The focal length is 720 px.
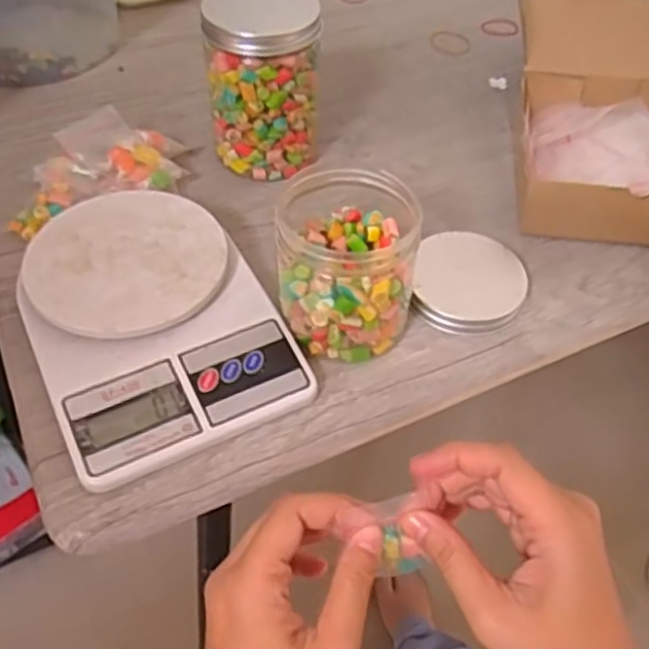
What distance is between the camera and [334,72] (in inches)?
27.78

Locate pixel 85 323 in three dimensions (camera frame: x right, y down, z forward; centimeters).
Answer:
(-15.0, -0.1, 45.5)

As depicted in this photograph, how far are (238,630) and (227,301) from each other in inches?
9.96

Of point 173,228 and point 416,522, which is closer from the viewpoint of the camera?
point 416,522

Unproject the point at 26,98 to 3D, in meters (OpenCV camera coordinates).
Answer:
(-0.280, -0.212, 0.681)

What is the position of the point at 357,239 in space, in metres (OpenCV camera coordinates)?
(0.022, -0.056, 0.474)

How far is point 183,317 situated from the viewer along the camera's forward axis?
0.464 meters

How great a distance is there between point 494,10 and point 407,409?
56.0 centimetres

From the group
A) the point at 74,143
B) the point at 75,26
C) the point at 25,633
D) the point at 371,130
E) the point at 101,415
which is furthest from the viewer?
the point at 25,633

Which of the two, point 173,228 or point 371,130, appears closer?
point 173,228

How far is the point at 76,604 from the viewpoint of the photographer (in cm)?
119.5

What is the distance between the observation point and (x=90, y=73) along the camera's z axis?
28.11 inches

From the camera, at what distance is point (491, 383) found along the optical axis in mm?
486

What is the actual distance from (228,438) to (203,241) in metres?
0.144

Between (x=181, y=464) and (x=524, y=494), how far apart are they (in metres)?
0.220

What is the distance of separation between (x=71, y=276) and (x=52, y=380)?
73 mm

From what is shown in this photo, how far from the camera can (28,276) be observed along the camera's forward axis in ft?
1.573

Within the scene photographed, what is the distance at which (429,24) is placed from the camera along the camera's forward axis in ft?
2.610

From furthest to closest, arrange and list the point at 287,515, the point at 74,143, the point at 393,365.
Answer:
the point at 74,143 > the point at 393,365 > the point at 287,515

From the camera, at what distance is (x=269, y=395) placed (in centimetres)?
45.2

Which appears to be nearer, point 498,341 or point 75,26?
point 498,341

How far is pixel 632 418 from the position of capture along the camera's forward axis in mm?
1538

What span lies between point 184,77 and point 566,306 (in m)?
0.420
